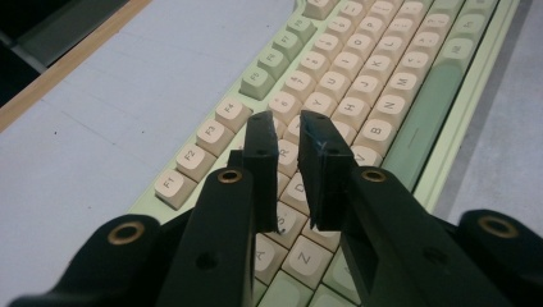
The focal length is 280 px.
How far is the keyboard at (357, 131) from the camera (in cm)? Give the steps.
True size ≈ 13.5 cm
Opposite edges: (257, 56), (438, 192)
Apparent size = √((438 − 257)² + (192 − 56)²) = 226 px
Depth = focal length × true size / apparent size = 280 × 13.5 / 226 = 16.7 cm
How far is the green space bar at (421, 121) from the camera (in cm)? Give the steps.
True size ≈ 1.8 cm
Opposite edges: (408, 115), (440, 131)
Apparent size = √((440 − 408)² + (131 − 115)²) = 36 px
Depth = focal length × true size / apparent size = 280 × 1.8 / 36 = 14.0 cm
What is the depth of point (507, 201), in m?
0.14
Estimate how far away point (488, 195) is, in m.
0.14
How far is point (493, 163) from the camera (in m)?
0.15
